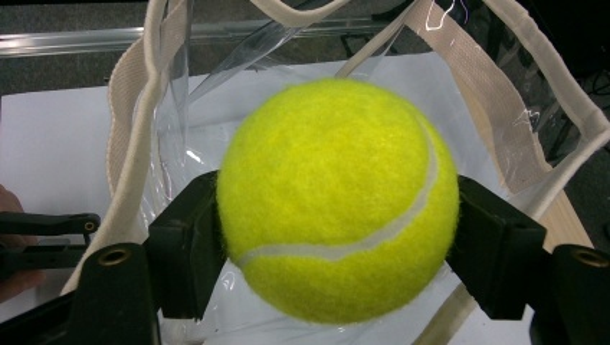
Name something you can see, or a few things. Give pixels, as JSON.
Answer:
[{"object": "tennis ball", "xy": [335, 197]}]

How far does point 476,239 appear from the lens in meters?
0.078

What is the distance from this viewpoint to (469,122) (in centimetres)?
37.6

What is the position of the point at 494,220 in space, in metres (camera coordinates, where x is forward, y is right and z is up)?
(0.072, 0.044, -0.011)

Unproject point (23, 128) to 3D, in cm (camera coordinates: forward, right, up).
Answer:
(30.2, -27.3, 4.2)

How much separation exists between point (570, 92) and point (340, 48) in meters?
1.234

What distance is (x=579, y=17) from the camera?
45.65 inches

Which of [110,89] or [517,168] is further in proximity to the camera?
[517,168]

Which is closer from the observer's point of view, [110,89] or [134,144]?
[134,144]

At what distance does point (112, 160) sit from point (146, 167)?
4.5 cm

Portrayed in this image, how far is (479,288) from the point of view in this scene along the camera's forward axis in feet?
0.251

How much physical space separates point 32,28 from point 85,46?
18.5cm

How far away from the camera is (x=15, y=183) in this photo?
284mm

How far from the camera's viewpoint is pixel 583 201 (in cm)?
111.0

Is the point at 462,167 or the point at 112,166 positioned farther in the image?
the point at 462,167

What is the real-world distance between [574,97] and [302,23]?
14.2cm

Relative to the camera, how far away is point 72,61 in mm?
1092

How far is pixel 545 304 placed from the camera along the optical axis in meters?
0.065
